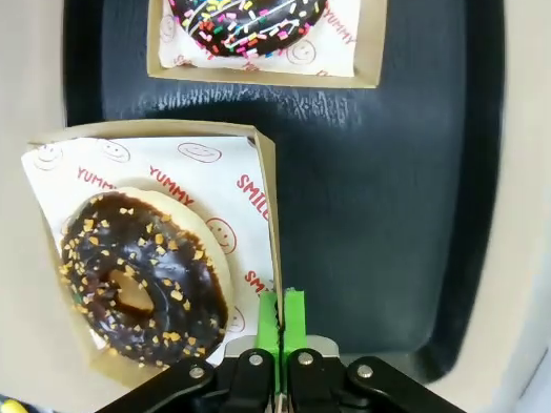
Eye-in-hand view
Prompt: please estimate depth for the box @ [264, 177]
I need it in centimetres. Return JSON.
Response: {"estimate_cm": 13.9}

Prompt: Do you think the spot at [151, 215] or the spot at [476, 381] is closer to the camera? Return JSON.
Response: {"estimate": "spot at [151, 215]"}

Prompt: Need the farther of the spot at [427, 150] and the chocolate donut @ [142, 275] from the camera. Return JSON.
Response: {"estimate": "spot at [427, 150]"}

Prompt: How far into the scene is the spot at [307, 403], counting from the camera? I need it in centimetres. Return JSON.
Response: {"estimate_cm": 8.4}

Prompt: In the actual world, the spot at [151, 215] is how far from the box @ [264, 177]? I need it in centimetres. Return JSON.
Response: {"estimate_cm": 4.7}

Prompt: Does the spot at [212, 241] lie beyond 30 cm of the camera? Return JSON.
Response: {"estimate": false}

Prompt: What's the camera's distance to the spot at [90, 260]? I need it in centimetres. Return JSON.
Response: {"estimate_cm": 15.6}

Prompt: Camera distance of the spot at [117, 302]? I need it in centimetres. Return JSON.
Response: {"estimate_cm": 16.5}

